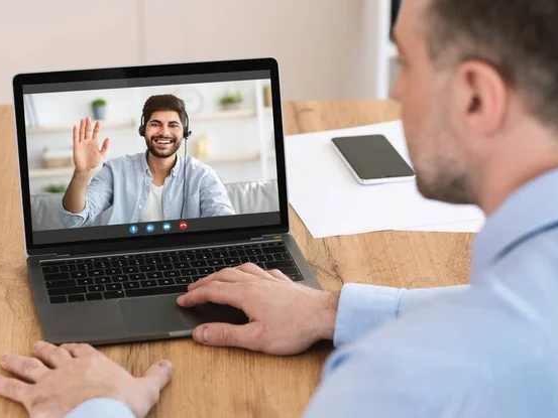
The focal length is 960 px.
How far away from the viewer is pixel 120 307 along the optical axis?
1.27 m

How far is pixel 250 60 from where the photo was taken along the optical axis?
143 cm

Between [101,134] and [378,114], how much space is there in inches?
30.5

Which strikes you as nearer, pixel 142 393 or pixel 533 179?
pixel 533 179

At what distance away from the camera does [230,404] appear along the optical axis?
3.62 ft

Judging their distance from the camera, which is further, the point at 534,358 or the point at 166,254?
the point at 166,254

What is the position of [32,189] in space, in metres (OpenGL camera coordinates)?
(-0.35, 0.03, -1.37)

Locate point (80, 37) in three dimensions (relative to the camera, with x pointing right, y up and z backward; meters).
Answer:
(-0.71, 0.61, -3.42)

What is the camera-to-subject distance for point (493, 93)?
0.82 metres

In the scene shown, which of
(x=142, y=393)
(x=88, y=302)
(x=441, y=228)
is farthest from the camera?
(x=441, y=228)

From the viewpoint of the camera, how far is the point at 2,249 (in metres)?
1.45

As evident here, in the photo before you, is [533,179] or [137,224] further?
[137,224]

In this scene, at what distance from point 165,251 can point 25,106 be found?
290mm

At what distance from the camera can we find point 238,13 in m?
3.47

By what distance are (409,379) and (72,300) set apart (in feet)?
2.16

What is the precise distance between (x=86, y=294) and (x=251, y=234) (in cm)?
28

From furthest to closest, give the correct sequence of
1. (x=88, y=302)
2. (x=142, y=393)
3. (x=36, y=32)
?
1. (x=36, y=32)
2. (x=88, y=302)
3. (x=142, y=393)

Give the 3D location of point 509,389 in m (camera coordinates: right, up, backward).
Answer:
(0.18, -0.14, -0.74)

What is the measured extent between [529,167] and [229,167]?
64cm

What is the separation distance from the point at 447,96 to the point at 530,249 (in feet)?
0.55

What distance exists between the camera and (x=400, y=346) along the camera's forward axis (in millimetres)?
766

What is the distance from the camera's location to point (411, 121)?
0.96m

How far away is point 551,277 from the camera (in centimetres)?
77
